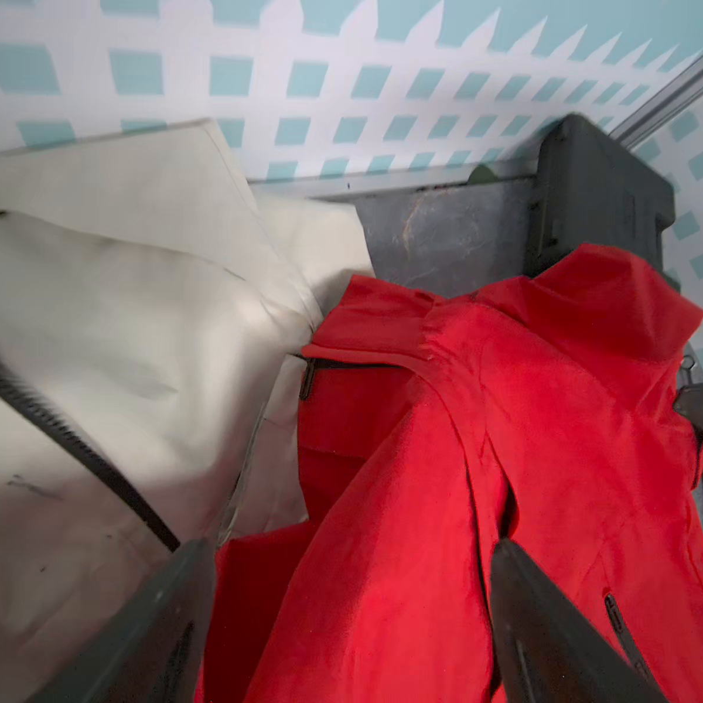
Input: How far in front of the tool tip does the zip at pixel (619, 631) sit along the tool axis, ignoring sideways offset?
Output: 14.1 cm.
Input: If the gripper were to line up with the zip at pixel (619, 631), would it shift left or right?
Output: Right.
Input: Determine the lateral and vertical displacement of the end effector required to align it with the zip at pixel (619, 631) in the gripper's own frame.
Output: Right by 24.2 cm and down by 28.8 cm.
